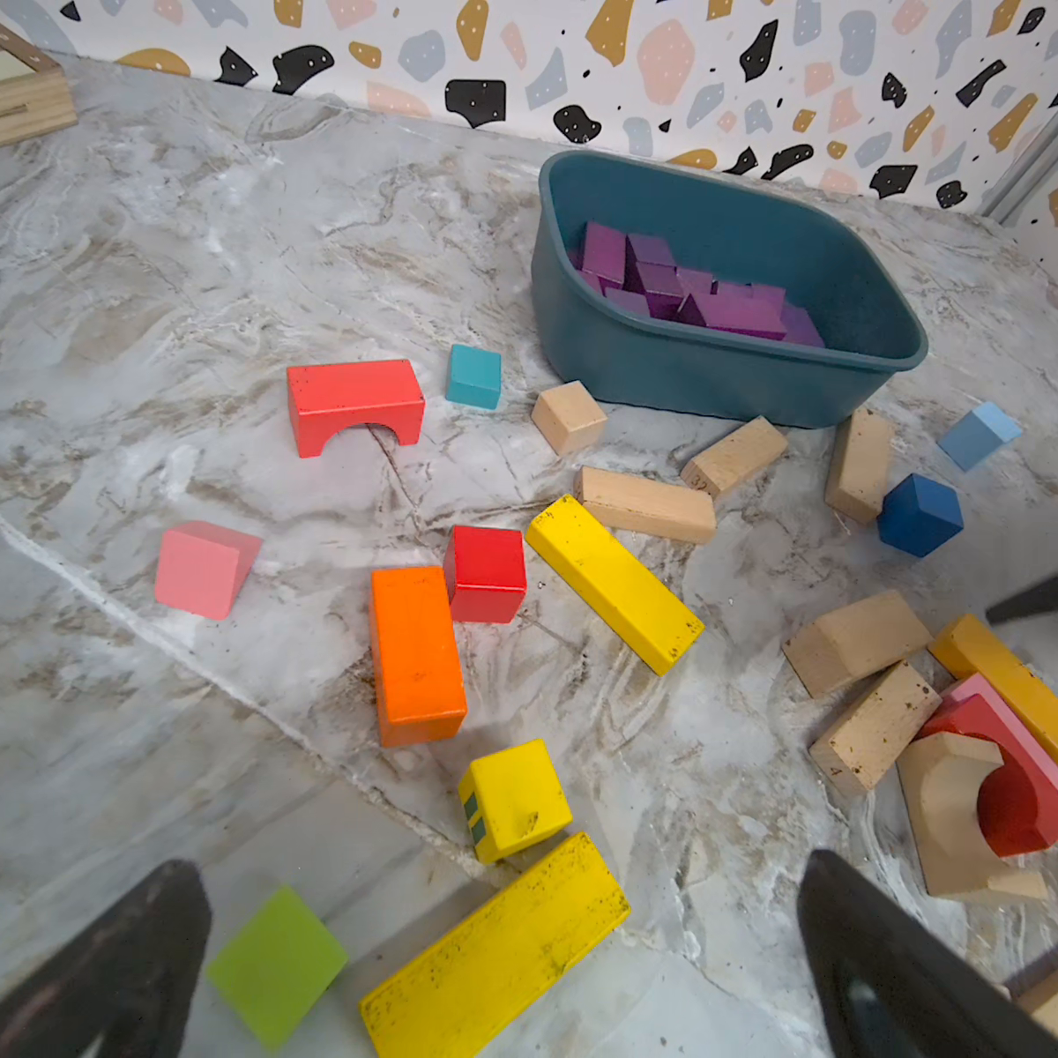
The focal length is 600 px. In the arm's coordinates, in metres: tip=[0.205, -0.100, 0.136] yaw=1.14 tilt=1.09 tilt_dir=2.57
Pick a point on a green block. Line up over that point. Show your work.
Green block: pixel (280, 960)
Where the gripper would land: (405, 934)
Error right in the image ≈ -0.037 m
Error up in the image ≈ -0.007 m
Image right, in the arm's axes = (cos(yaw), sin(yaw)) = (cos(1.14), sin(1.14)) = (0.418, 0.909)
Image up, in the arm's axes = (-sin(yaw), cos(yaw)) = (-0.909, 0.418)
Move = error right × image right + error up × image up = -0.037 × (0.418, 0.909) + (-0.007) × (-0.909, 0.418) = (-0.009, -0.037) m
Goal = tip + move = (0.205, -0.100) + (-0.009, -0.037) = (0.196, -0.137) m
Length of the move = √((-0.009)² + (-0.037)²) = 0.038 m
Already lined up (within 0.02 m)? 0.038 ≥ 0.02, so no
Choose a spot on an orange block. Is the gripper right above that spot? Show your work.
Orange block: pixel (416, 655)
Where the gripper would land: (405, 934)
Error right in the image ≈ -0.007 m
Error up in the image ≈ 0.078 m
Image right, in the arm's axes = (cos(yaw), sin(yaw)) = (cos(1.14), sin(1.14)) = (0.418, 0.909)
Image up, in the arm's axes = (-sin(yaw), cos(yaw)) = (-0.909, 0.418)
Move = error right × image right + error up × image up = -0.007 × (0.418, 0.909) + 0.078 × (-0.909, 0.418) = (-0.074, 0.026) m
Goal = tip + move = (0.205, -0.100) + (-0.074, 0.026) = (0.131, -0.074) m
Length of the move = √((-0.074)² + 0.026²) = 0.078 m
Lined up (within 0.02 m)? 0.078 ≥ 0.02, so no
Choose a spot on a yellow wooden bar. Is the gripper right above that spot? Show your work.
Yellow wooden bar: pixel (968, 648)
Where the gripper would land: (405, 934)
Error right in the image ≈ 0.277 m
Error up in the image ≈ 0.122 m
Image right, in the arm's axes = (cos(yaw), sin(yaw)) = (cos(1.14), sin(1.14)) = (0.418, 0.909)
Image up, in the arm's axes = (-sin(yaw), cos(yaw)) = (-0.909, 0.418)
Move = error right × image right + error up × image up = 0.277 × (0.418, 0.909) + 0.122 × (-0.909, 0.418) = (0.005, 0.303) m
Goal = tip + move = (0.205, -0.100) + (0.005, 0.303) = (0.210, 0.203) m
Length of the move = √(0.005² + 0.303²) = 0.303 m
Lined up (within 0.02 m)? 0.303 ≥ 0.02, so no
